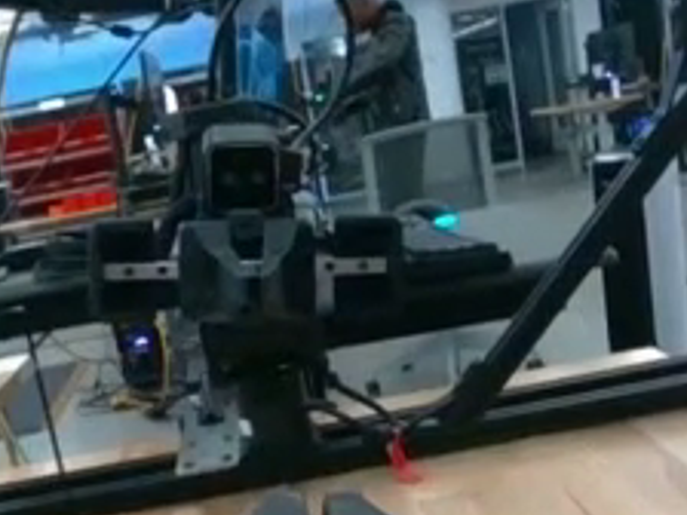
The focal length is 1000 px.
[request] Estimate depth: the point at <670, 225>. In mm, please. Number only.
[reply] 927
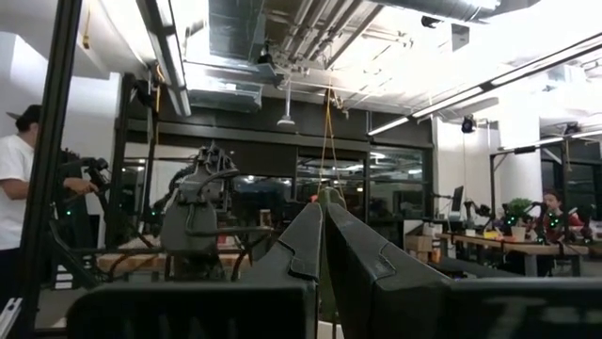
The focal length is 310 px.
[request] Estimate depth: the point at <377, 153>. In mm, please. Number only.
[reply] 5838
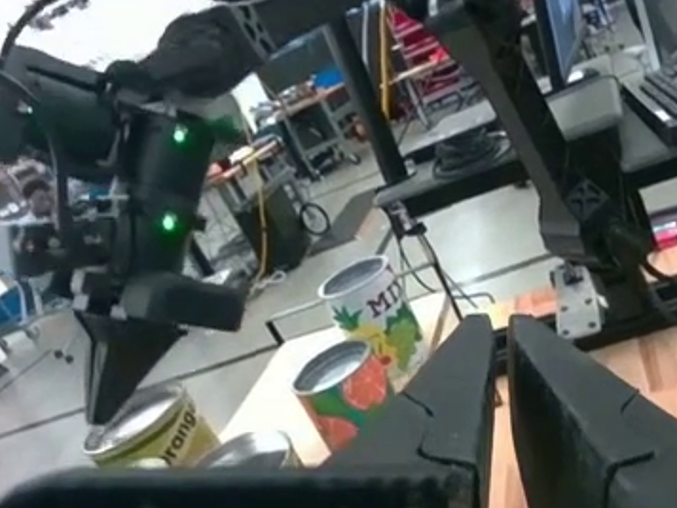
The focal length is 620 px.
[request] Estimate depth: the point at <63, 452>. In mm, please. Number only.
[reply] 3423
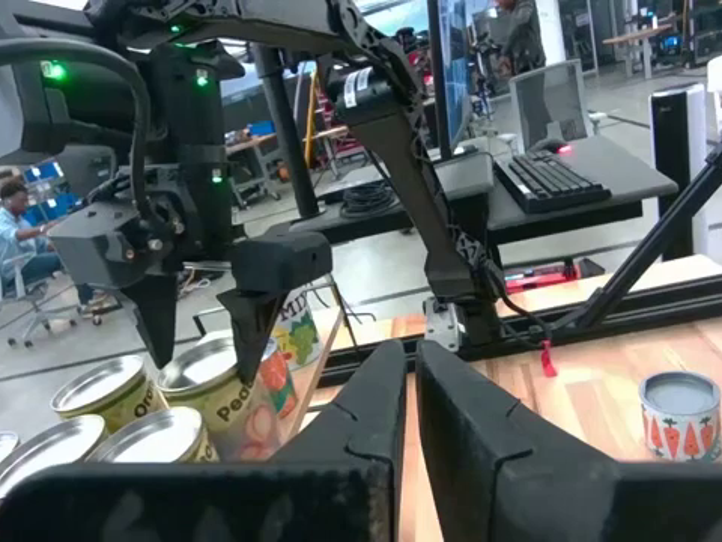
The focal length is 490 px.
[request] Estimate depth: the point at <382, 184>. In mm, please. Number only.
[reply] 1132
